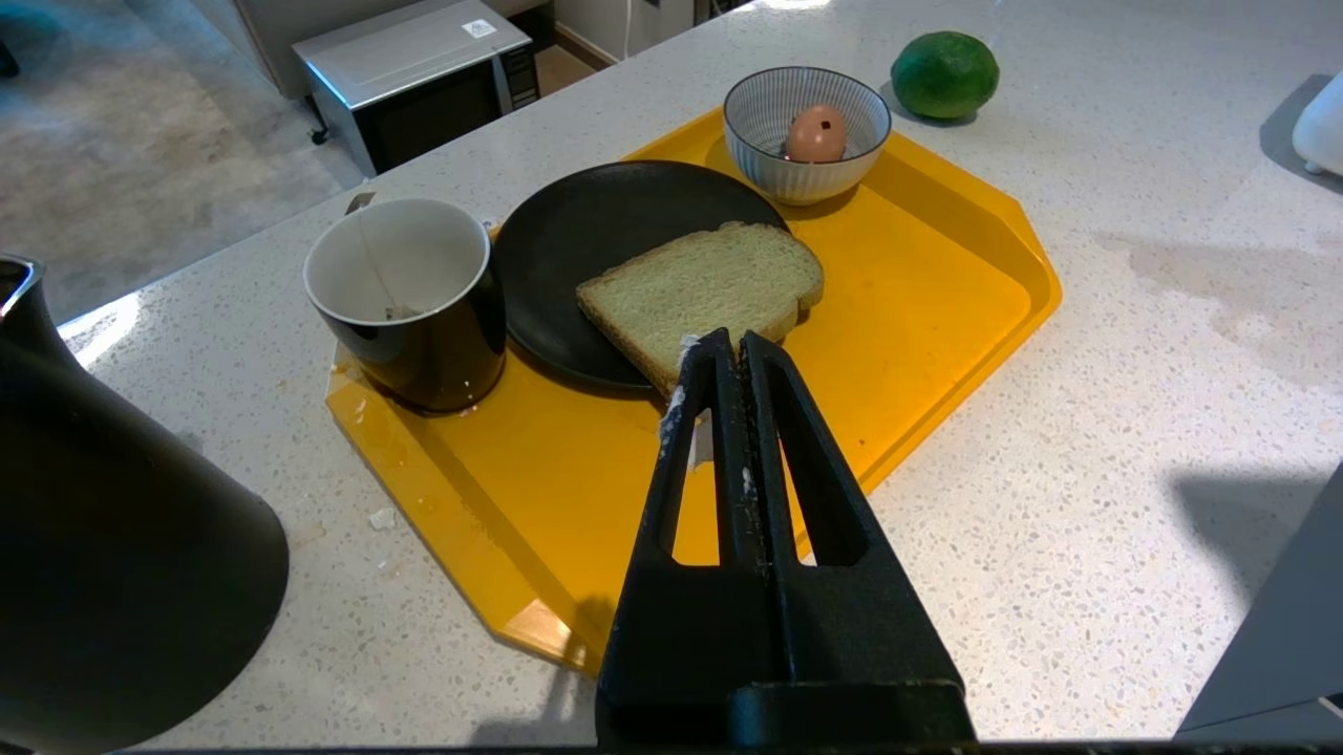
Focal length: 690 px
- the mug seen at 399,268 width across (cm): 11.9
- more distant: the mug seen at 399,268 or the kettle seen at 142,541: mug
- more distant: the yellow tray seen at 515,478 or the striped bowl seen at 776,92: striped bowl
- the black plate seen at 617,208 z distance from camera (cm): 48.7
